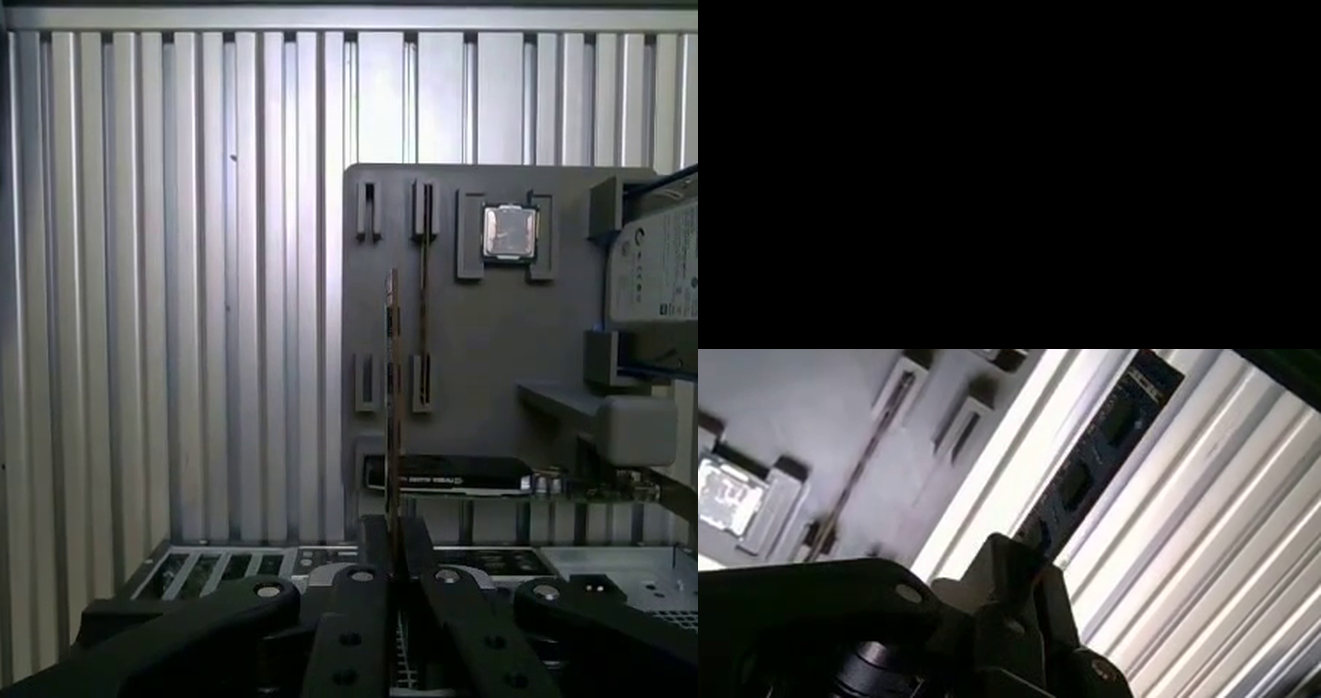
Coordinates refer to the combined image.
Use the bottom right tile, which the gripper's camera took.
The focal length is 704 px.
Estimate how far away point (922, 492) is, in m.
0.37
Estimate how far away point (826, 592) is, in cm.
10.0
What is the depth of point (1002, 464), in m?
0.37
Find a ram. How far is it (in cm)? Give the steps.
Location: (1103, 452)
Endpoints: (1039, 546), (1162, 361)
Size in pixels = sqrt((1162 - 1039)^2 + (546 - 361)^2) = 222 px
Real size ≈ 4.5 cm
Distance = focal length * real size / size in pixels = 704 * 4.5 / 222 = 14.3 cm
